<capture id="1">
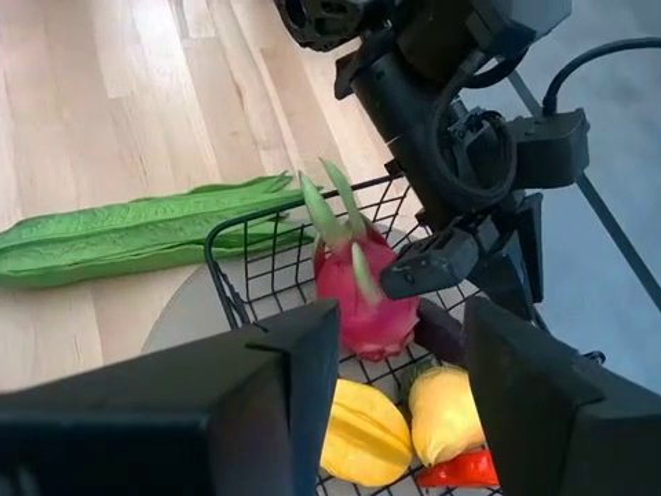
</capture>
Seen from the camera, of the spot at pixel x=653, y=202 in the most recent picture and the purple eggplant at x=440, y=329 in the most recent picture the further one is the spot at pixel x=653, y=202 in the most recent picture.
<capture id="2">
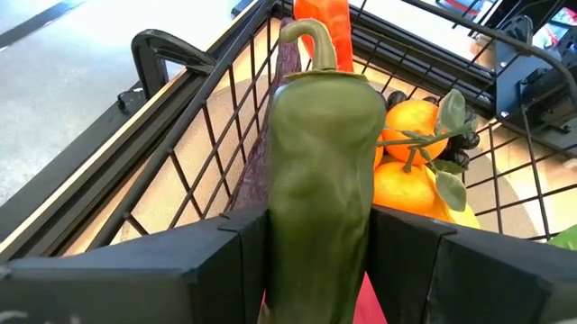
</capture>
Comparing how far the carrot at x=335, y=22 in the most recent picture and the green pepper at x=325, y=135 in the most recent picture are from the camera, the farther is the carrot.
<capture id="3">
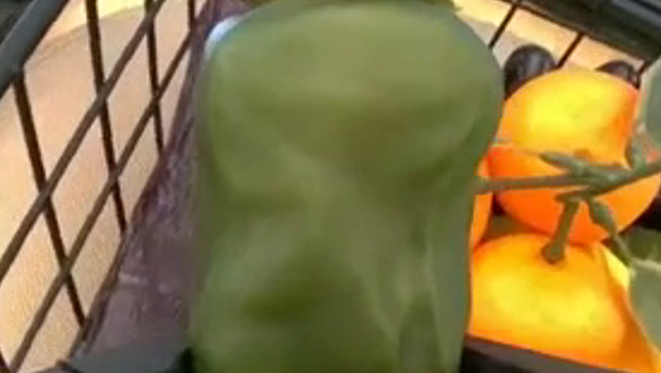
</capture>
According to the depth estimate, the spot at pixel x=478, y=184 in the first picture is 27.5 centimeters from the camera.
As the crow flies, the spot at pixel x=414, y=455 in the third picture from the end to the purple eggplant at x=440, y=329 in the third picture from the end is 11.1 centimeters.
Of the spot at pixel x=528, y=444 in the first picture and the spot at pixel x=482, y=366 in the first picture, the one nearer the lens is the spot at pixel x=528, y=444 in the first picture.
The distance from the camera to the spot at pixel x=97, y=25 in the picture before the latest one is 136.5 centimeters.
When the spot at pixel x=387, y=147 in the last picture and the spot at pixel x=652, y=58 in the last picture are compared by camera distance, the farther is the spot at pixel x=652, y=58 in the last picture.
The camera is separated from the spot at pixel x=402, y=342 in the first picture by 37.9 centimeters.
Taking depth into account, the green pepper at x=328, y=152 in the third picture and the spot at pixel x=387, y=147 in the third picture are 0.7 centimeters apart.
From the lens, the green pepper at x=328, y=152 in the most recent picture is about 9.1 centimeters away.
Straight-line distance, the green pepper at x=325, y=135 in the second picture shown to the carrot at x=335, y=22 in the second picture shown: 16.4 centimeters.
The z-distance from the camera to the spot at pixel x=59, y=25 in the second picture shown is 130.9 centimeters.
